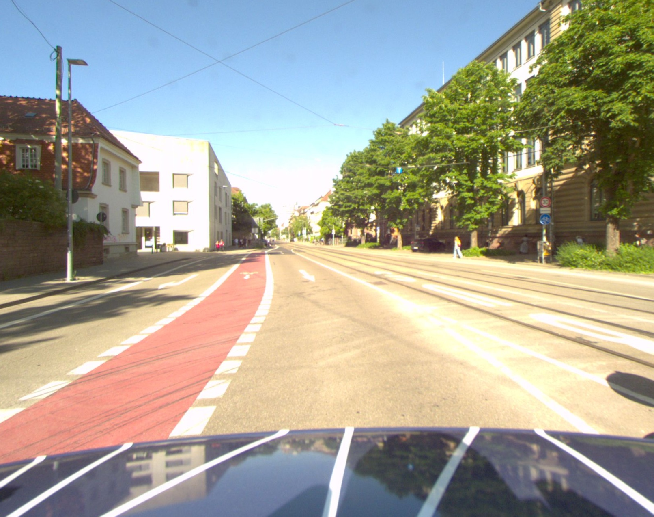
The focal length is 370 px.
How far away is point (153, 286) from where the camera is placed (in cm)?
1456

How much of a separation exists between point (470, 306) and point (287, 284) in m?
7.16

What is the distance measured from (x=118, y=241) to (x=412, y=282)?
23.7 metres

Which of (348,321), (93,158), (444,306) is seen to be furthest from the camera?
(93,158)

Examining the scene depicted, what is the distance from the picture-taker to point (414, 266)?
20287 mm

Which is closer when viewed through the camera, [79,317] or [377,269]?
[79,317]

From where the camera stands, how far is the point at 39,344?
6.99 m

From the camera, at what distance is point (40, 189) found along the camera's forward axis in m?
16.4

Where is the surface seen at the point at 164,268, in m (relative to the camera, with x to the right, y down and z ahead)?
(-9.60, 0.58, 22.77)

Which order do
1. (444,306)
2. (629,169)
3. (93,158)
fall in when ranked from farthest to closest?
(93,158), (629,169), (444,306)

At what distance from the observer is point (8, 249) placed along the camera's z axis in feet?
49.5

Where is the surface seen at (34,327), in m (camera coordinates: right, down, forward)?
(-6.22, 1.45, 8.43)

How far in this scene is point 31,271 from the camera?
16603mm

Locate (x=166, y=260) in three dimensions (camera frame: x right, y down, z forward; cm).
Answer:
(-1189, 12, 2863)

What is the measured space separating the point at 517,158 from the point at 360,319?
3029 cm

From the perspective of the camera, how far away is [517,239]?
101 feet

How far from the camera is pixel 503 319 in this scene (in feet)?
24.0

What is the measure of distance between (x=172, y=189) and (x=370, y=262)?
31582 mm

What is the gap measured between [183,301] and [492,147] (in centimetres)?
2218

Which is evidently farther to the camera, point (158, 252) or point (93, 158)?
point (158, 252)

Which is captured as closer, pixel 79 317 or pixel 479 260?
pixel 79 317

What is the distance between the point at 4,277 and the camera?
14.9m

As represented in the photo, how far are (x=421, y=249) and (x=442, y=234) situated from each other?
7.15 m
